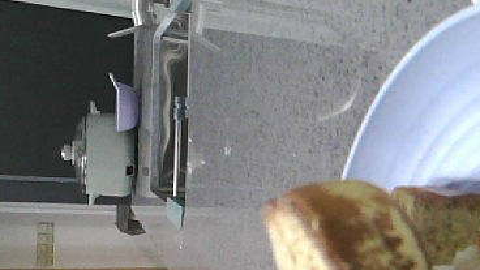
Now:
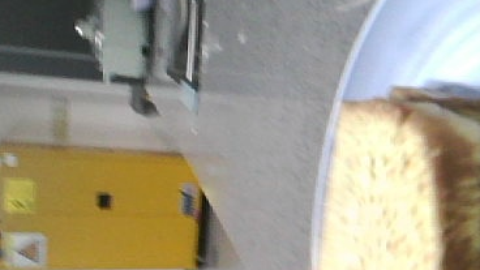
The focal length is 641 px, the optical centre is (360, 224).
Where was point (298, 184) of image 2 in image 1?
out of view
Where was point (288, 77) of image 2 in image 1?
[277, 186]
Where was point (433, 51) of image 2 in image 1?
[437, 147]
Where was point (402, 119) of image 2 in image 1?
moved
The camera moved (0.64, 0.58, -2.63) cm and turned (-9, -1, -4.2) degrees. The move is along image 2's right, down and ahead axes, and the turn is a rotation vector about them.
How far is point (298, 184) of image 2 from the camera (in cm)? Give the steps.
Match in image 1: out of view, so can't triangulate
Depth by eye ≈ 42.8 cm
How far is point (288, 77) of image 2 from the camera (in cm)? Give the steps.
Match in image 1: (277, 186)
Lens distortion: small
With the camera's turn undone = (277, 186) rotated by (9, 1, 4.2) degrees = (293, 78)
Shift in x = 293 − 288 = 5 px, too small to triangulate
Depth by eye ≈ 45.5 cm
